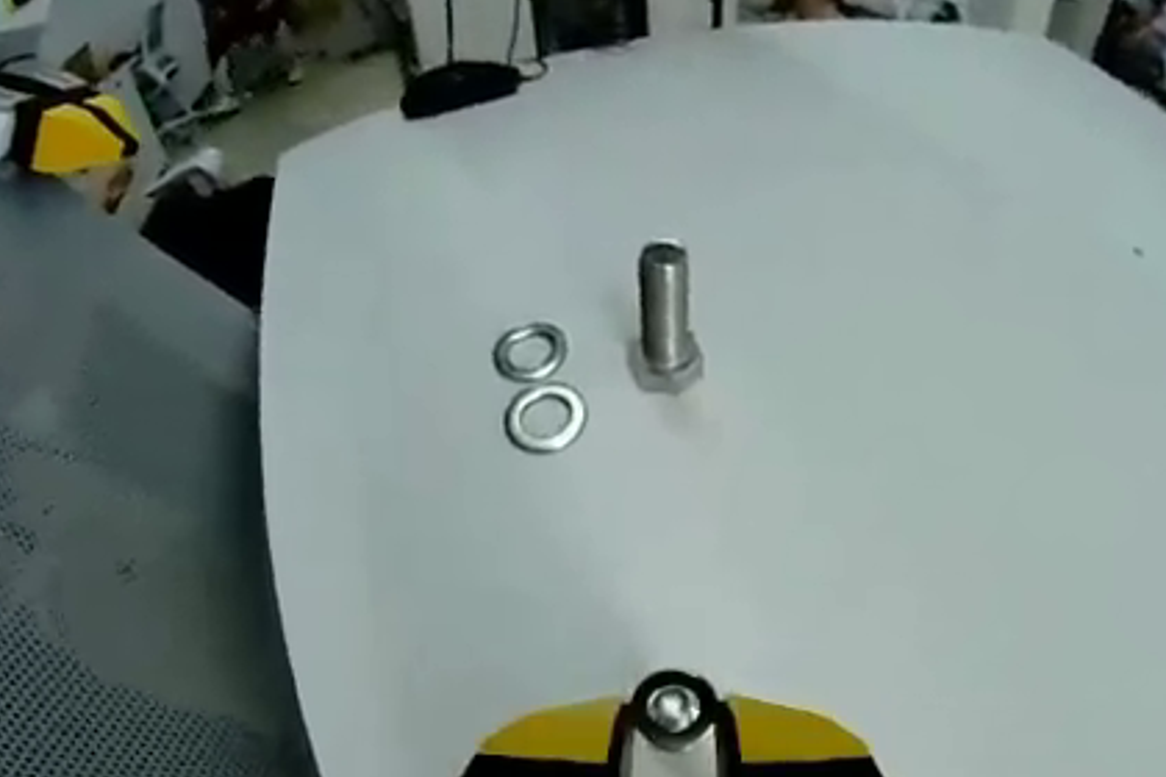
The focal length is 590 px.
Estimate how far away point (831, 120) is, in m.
0.408
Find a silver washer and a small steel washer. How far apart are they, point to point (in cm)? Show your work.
Silver washer: at (537, 395), depth ≈ 25.8 cm
Small steel washer: at (548, 334), depth ≈ 27.9 cm
Gap in the image plane ≈ 3.1 cm
Depth gap = 27.9 − 25.8 = 2.1 cm
Straight-line distance = √(gap in the image plane² + depth gap²) = √(3.1² + 2.1²) = 3.7 cm
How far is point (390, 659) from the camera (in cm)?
19.3
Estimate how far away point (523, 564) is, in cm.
21.4
